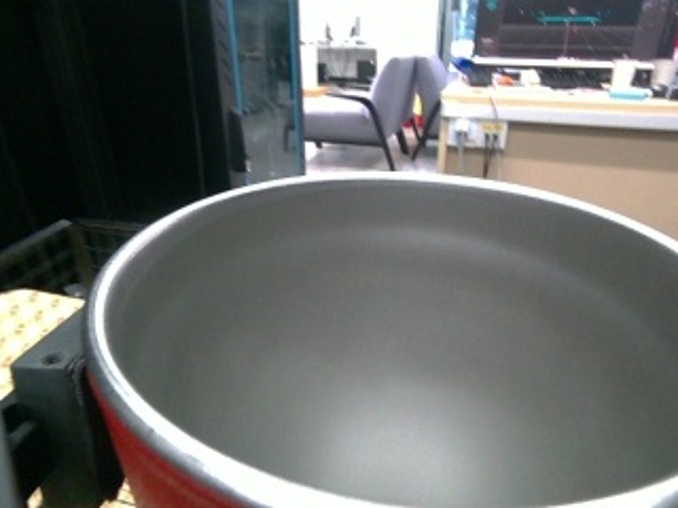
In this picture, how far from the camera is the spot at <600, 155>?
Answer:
Maybe 130.8 cm.
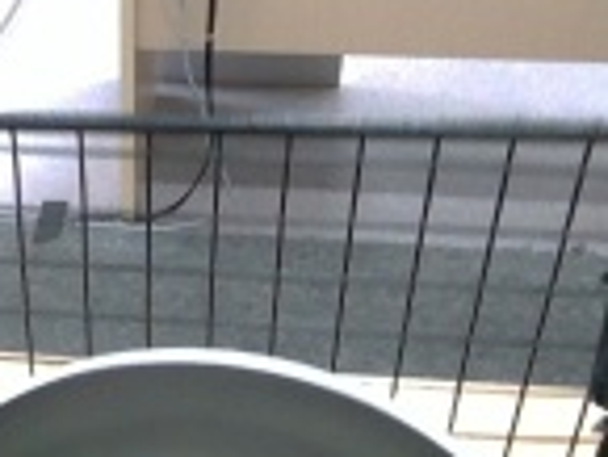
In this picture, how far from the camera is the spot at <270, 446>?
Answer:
Maybe 14.9 cm.
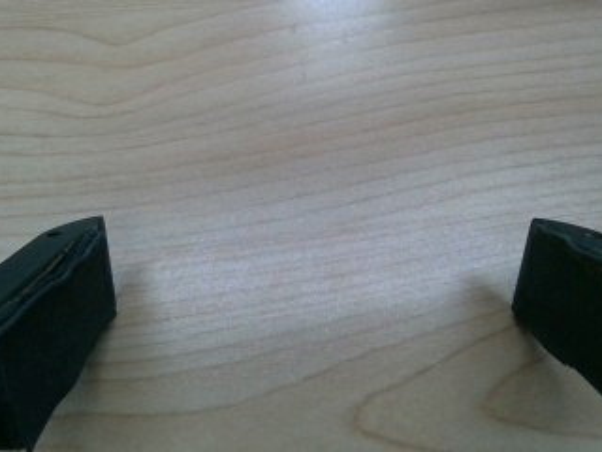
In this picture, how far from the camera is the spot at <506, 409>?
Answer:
Maybe 9.4 cm.
